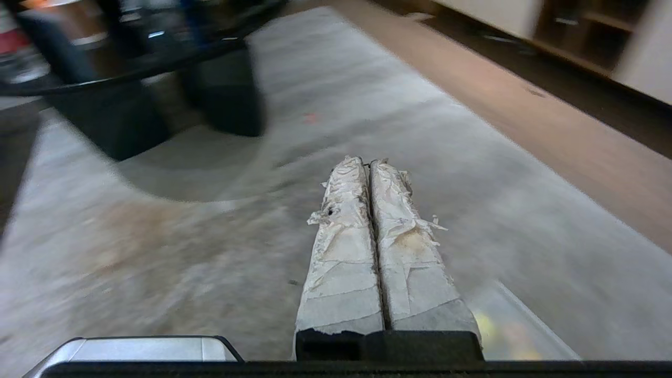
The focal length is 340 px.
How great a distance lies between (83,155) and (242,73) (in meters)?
0.72

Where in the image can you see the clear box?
(524, 325)

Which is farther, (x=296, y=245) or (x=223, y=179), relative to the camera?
(x=223, y=179)

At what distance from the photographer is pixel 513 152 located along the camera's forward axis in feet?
3.27

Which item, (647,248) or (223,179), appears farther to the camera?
(223,179)

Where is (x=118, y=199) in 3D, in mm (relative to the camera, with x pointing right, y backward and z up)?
(-670, -1035, -29)

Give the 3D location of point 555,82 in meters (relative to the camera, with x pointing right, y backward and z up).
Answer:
(0.818, -1.249, 0.401)

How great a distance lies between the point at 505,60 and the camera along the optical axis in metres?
1.40

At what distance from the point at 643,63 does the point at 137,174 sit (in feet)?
5.17

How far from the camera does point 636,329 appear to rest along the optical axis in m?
0.65

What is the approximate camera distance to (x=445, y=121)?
45.72 inches

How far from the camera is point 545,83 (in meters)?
1.25

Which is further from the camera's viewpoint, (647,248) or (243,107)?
(243,107)

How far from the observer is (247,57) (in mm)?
968

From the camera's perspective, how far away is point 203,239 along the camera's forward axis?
0.89 meters

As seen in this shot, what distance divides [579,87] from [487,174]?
600 millimetres

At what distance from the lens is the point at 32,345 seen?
0.74 meters

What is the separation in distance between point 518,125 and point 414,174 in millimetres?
410
